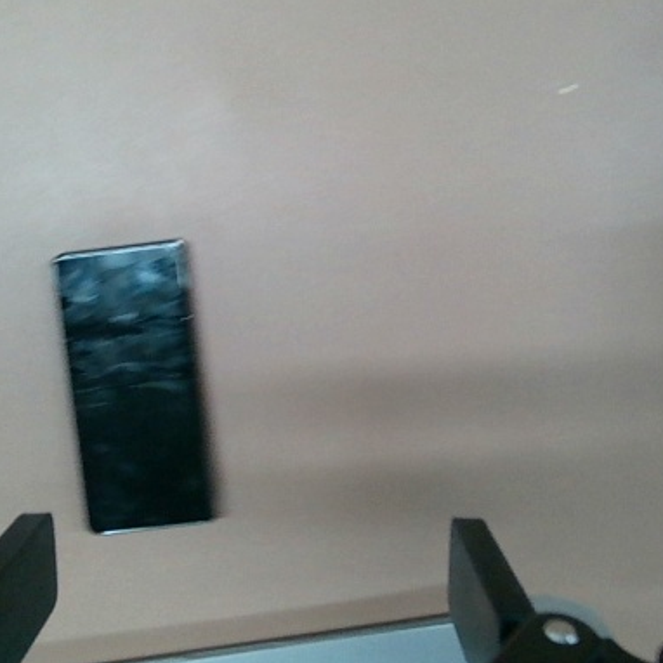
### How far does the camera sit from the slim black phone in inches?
14.9 inches

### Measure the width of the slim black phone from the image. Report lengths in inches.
2.8 inches

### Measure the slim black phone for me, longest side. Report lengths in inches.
6.3 inches

